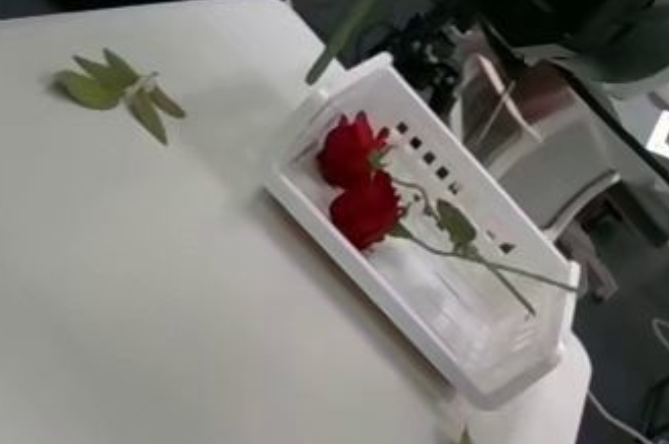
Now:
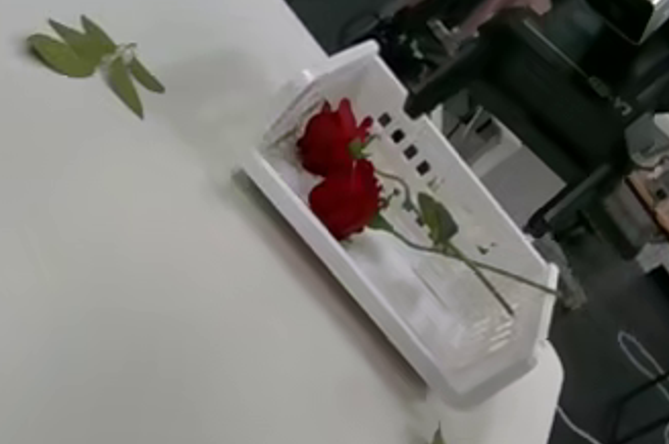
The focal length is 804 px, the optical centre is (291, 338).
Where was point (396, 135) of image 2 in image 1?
[414, 142]
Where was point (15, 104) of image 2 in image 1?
[46, 141]
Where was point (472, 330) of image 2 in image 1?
[495, 331]
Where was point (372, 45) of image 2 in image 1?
[385, 57]
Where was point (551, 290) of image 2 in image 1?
[572, 287]
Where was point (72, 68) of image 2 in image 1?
[97, 101]
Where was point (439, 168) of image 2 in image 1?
[456, 172]
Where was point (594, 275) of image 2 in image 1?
[625, 264]
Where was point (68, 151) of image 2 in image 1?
[97, 182]
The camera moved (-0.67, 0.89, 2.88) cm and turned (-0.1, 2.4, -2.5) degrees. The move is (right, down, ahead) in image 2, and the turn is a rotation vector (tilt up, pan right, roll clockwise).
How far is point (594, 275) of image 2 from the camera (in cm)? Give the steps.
Same point in image 1: (625, 264)
Lens distortion: small
Corrected for the turn = (625, 264) rotated by (0.1, -2.4, 2.5) degrees = (589, 277)
Parallax in x = 589 - 594 = -5 px, too small to triangulate
Depth by eye ~ 417.6 cm
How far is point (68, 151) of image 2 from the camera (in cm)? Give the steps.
Same point in image 1: (97, 182)
Lens distortion: small
Corrected for the turn = (97, 182) rotated by (0.1, -2.4, 2.5) degrees = (68, 170)
Parallax in y = 170 - 151 = 19 px
Pixels from centre = 170 - 338 = -168 px
Depth = (focal length * move down - pixels from centre * move ahead) / parallax = (804 * 0.89 - (-168) * 2.88) / 19 = (715.56 - (-483.84)) / 19 = 1199.4 / 19 = 63.1 cm
